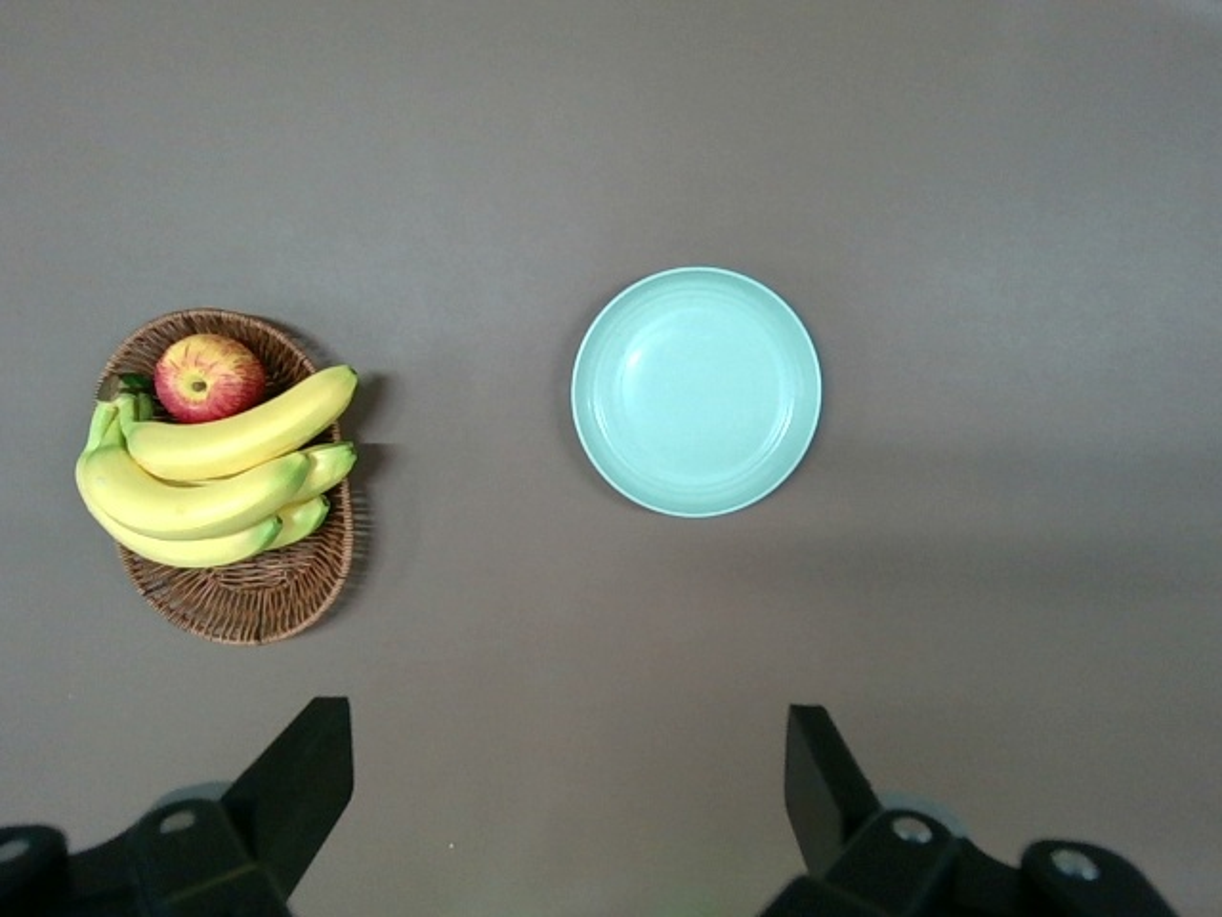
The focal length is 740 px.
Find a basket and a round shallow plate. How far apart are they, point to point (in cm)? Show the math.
Basket: pixel (260, 600), depth ≈ 63.8 cm
Round shallow plate: pixel (697, 386), depth ≈ 60.8 cm
Offset across the image ≈ 41.7 cm
Depth offset = 63.8 − 60.8 = 3.0 cm
Straight-line distance = √(offset across the image² + depth offset²) = √(41.7² + 3.0²) = 41.8 cm
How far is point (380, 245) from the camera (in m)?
0.602
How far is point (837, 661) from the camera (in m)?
0.644
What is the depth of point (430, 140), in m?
0.590
